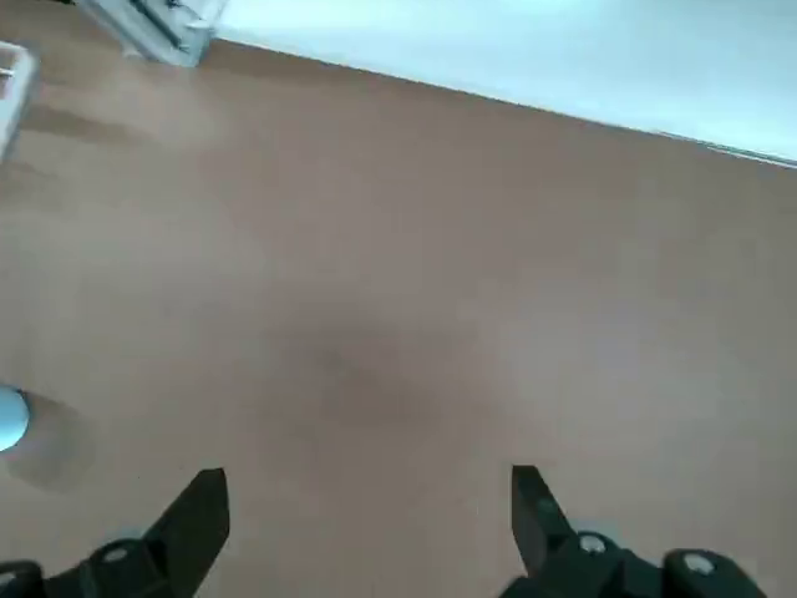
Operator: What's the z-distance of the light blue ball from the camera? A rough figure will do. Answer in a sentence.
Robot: I'd say 43 centimeters.
